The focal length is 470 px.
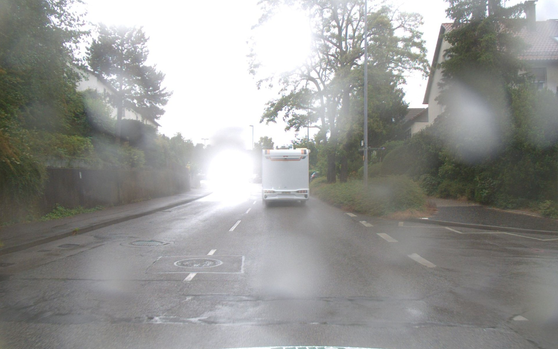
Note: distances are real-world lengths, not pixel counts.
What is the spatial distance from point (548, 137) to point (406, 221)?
20.9ft

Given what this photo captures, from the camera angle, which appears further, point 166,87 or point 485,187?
point 166,87

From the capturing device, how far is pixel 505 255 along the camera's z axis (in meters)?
9.31

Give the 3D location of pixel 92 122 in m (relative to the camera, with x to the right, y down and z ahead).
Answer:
(-8.57, -2.28, 21.79)

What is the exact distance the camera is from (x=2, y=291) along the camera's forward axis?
20.7 ft

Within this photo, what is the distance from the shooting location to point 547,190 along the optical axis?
17.2m

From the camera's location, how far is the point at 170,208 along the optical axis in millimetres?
21807

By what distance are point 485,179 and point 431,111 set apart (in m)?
18.9

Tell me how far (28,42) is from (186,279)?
27.1 ft

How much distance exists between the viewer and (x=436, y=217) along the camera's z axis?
15693 mm

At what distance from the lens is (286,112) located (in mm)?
36539

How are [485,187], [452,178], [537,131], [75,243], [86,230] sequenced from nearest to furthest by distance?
[75,243]
[86,230]
[537,131]
[485,187]
[452,178]

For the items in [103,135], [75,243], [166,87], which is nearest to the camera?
[75,243]

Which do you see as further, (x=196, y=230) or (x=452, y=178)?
(x=452, y=178)

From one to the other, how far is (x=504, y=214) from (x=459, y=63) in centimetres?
702

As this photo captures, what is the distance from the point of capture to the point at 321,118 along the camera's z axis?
32.8 m

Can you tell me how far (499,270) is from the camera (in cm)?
804

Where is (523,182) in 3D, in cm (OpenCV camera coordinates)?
(935, 31, 1791)

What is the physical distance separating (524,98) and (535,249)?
9563 millimetres

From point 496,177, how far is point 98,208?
15883 millimetres

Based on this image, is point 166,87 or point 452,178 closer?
point 452,178

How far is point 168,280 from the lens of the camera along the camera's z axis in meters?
6.90

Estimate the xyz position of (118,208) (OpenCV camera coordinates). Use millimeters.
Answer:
(-6757, 1365, 19960)
